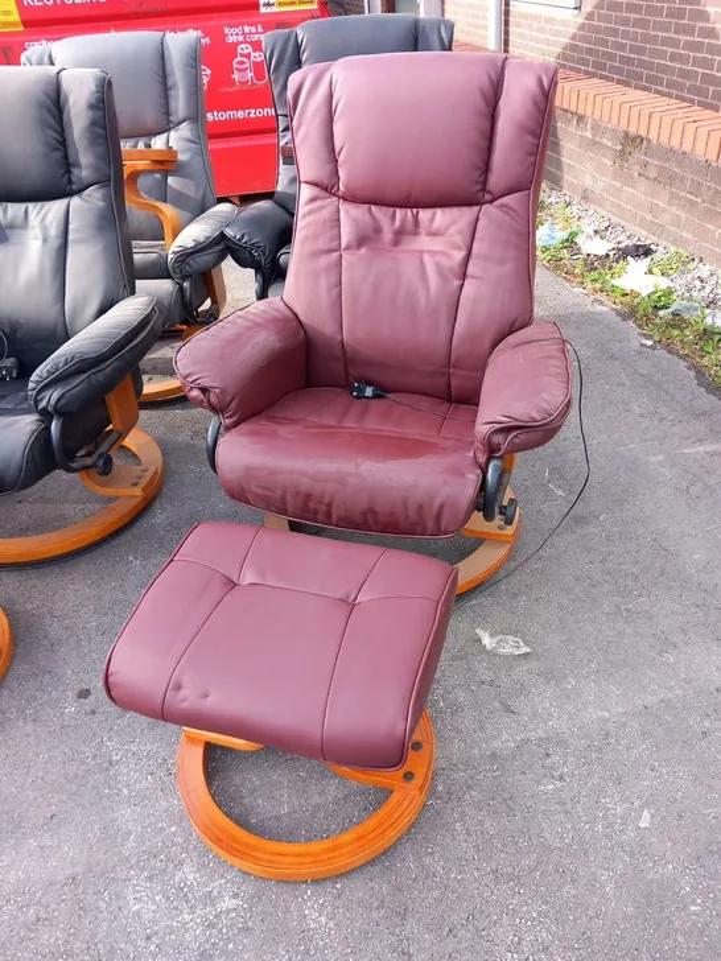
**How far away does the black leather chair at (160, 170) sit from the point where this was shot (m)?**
2.53 m

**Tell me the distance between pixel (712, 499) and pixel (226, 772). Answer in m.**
1.17 m

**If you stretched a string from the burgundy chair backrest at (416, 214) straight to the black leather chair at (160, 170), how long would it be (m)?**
0.93 m

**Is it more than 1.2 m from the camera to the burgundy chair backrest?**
yes

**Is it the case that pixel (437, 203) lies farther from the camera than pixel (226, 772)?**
yes

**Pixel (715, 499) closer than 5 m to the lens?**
yes

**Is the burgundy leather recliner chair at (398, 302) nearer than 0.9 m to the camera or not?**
no

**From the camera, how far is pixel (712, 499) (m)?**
2.04 m

